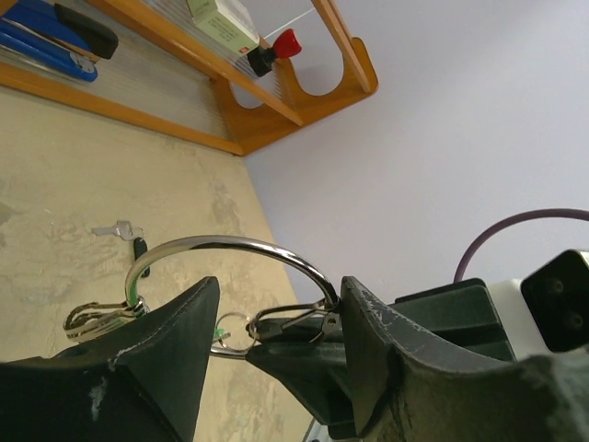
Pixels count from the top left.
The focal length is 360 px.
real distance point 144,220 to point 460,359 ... 0.437 metres
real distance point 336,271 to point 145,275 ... 0.429 metres
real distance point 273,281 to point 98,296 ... 0.378 metres
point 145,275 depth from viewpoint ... 0.411 metres
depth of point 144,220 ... 0.444 metres
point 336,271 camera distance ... 0.753 metres
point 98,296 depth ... 0.352 metres
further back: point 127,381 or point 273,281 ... point 273,281
